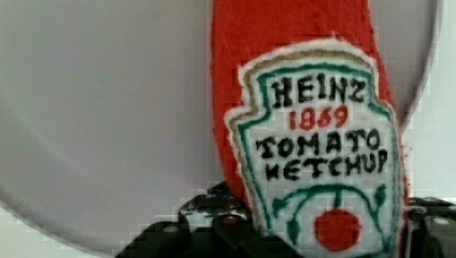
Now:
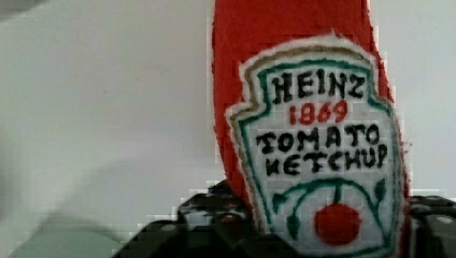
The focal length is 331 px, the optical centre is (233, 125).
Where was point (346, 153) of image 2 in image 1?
moved
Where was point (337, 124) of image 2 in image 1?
moved
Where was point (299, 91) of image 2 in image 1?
moved
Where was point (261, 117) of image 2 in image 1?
moved
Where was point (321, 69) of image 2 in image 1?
moved
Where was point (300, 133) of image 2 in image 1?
moved
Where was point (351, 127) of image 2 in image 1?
moved
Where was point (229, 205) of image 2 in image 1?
on the gripper
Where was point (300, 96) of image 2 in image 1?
moved
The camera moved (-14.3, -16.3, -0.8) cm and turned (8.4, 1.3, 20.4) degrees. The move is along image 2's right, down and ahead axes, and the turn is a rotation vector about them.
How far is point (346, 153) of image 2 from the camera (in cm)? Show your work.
Same point in image 1: it moved, so can't triangulate
Estimated depth: about 11.1 cm
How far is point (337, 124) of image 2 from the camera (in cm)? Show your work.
Same point in image 1: it moved, so can't triangulate
Estimated depth: about 11.2 cm
